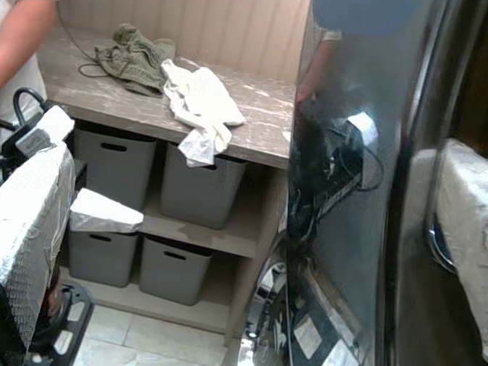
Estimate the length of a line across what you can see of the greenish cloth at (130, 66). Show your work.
Actual size ≈ 16.5 cm
Edge pixels: (123, 85), (142, 34)
Size in the image = √((142 − 123)² + (85 − 34)²) = 54 px
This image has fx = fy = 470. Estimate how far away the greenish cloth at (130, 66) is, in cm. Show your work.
Distance from the camera = focal length × actual size / size in the image = 470 × 16.5 / 54 = 143.6 cm
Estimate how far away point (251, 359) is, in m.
1.205
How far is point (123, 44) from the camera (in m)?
1.432
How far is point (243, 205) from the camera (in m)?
1.541
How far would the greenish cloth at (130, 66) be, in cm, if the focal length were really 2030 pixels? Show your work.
Distance from the camera = focal length × actual size / size in the image = 2030 × 16.5 / 54 = 620.3 cm
